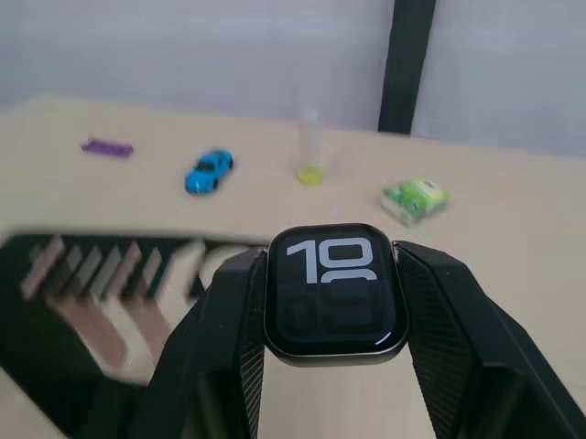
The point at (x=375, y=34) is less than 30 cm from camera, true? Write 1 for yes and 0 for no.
0
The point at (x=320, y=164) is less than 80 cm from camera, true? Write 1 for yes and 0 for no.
1
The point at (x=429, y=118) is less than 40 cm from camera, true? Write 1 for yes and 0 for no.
0
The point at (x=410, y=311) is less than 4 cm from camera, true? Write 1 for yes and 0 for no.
0
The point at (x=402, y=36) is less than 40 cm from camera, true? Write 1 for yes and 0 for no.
0
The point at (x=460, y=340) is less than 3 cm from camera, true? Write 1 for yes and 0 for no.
0
